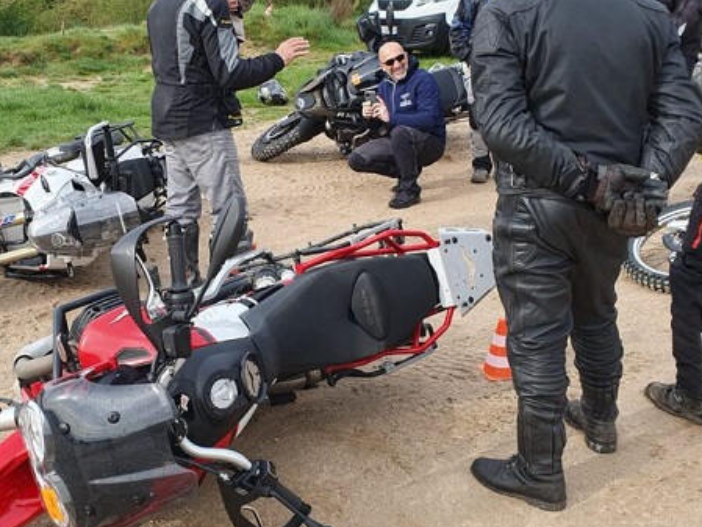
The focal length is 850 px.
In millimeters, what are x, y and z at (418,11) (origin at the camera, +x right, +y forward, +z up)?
(1078, 13679, 4063)

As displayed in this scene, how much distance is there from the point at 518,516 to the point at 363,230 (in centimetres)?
137

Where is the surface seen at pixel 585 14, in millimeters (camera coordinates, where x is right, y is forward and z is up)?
(689, 2532, 734)

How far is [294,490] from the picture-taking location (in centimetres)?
306

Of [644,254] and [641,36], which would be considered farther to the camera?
[644,254]

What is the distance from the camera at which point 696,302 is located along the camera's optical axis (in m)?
3.45

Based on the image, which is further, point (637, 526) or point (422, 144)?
point (422, 144)

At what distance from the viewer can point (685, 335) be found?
347cm

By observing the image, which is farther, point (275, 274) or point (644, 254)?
point (644, 254)

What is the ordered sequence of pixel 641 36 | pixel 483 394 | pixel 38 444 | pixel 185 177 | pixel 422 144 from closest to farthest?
pixel 38 444, pixel 641 36, pixel 483 394, pixel 185 177, pixel 422 144

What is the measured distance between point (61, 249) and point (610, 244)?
2.96 m

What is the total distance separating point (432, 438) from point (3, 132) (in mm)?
7010

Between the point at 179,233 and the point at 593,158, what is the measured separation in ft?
4.20

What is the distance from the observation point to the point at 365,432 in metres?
3.42

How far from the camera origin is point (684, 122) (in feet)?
8.88

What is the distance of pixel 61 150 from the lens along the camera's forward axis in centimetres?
503

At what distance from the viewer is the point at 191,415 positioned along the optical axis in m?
2.51

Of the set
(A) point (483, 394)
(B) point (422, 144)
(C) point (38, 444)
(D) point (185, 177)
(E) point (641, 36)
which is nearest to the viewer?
(C) point (38, 444)

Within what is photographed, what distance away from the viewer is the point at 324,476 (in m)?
3.14

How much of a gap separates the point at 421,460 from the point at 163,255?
3.00 m

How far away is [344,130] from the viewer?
740cm

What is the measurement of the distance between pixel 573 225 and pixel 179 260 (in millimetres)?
1227

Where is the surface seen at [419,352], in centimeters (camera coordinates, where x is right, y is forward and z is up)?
(27, 338, -35)
